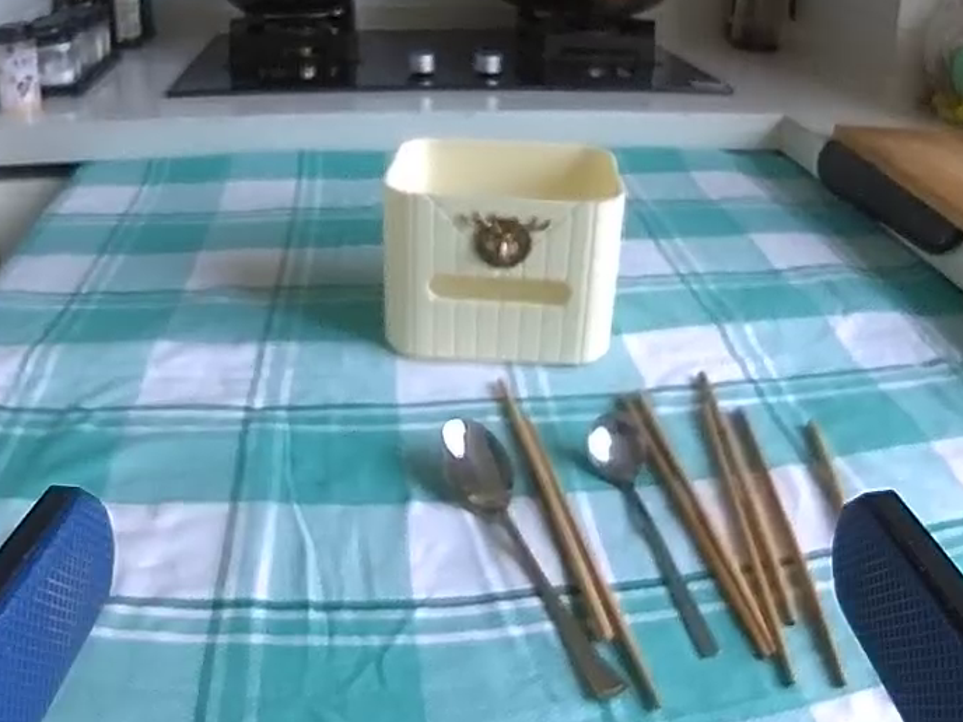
How far is the smaller spoon at column 610, row 451 away from the larger spoon at column 478, row 470? Report lengths in centimeters.
8.2
Would you mind estimating how wide the cream ribbed plastic holder box at column 501, row 237 is? Report lengths in centimeters.
15.9
